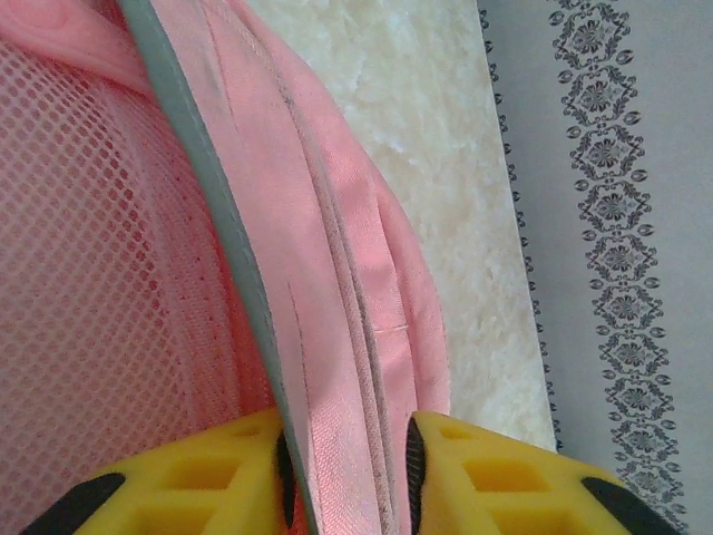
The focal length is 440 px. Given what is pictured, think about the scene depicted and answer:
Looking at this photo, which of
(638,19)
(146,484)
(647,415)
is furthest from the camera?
(647,415)

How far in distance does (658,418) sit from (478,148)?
15.72 inches

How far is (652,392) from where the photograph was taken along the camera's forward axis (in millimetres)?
515

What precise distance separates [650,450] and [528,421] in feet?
0.672

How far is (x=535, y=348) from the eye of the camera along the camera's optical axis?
0.488m

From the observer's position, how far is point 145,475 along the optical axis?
0.064 m

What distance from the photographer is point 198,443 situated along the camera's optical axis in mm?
74

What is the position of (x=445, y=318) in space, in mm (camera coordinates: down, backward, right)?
(38, -356, 78)

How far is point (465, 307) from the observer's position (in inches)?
15.01

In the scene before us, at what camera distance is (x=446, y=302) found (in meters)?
0.359

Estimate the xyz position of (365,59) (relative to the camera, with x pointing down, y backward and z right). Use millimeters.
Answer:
(-145, -299, 12)

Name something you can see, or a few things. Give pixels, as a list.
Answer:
- student bag (334, 279)

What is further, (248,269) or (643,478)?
(643,478)

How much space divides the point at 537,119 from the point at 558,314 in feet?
0.796

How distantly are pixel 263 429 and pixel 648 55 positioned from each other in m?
0.514

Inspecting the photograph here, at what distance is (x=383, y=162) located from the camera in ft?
1.012

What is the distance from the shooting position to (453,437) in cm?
7.8

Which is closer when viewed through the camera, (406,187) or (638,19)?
(406,187)
